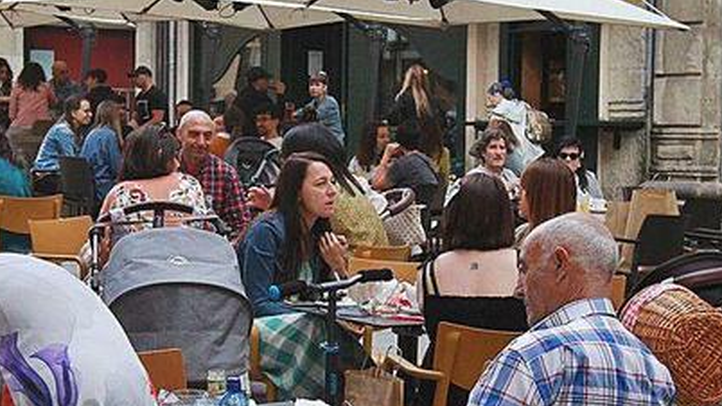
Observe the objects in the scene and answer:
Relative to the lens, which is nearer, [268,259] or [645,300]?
[645,300]

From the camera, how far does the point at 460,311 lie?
7.42 metres

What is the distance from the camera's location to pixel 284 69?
25.9 m

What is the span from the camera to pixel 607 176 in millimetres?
20243

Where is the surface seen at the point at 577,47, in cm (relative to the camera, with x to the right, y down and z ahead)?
(184, -132, 1538)

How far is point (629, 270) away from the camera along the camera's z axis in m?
13.7

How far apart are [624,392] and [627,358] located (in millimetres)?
101

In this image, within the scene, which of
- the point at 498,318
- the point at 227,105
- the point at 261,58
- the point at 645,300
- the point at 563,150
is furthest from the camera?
the point at 261,58

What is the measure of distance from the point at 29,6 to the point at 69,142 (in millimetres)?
2611

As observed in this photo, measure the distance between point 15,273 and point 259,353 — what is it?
3529 millimetres

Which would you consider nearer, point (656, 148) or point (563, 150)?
point (563, 150)

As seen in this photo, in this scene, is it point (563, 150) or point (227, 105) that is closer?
point (563, 150)

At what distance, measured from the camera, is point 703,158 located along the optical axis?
1946 cm

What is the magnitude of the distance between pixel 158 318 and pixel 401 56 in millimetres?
16916

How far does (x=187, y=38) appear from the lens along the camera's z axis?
28.1 meters

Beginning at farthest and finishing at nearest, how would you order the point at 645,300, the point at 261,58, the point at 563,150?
1. the point at 261,58
2. the point at 563,150
3. the point at 645,300

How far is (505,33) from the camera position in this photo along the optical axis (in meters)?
21.6

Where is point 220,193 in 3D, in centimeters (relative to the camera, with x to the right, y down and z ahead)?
(-90, -6, 1144)

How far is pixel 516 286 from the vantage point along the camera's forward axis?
297 inches

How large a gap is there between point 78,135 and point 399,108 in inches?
135

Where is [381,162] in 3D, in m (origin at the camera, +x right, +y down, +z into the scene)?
(0.17, -0.33, 14.85)

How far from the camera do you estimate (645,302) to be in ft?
20.1

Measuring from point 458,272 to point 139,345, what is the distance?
143 centimetres
